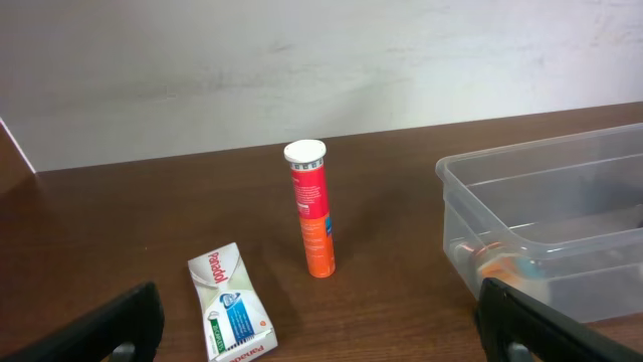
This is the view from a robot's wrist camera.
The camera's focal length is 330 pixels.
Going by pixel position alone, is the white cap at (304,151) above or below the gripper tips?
The white cap at (304,151) appears above the gripper tips in the picture.
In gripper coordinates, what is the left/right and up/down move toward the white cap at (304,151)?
It's 1.4 cm left and 2.3 cm down.
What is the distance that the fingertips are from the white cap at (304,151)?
18.3 cm in a straight line.
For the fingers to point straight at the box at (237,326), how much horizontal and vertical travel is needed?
Roughly 6.5 cm left and 13.7 cm down.
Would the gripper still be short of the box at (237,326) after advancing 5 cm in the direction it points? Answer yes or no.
yes
